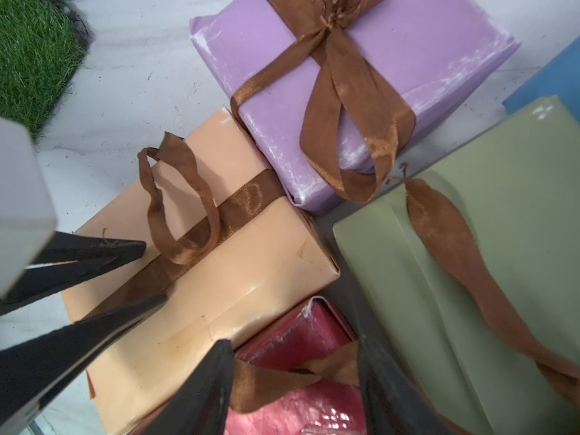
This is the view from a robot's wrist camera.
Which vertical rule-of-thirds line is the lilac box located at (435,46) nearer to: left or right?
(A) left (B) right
B
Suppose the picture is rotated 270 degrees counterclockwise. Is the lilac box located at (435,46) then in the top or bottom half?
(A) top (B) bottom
B
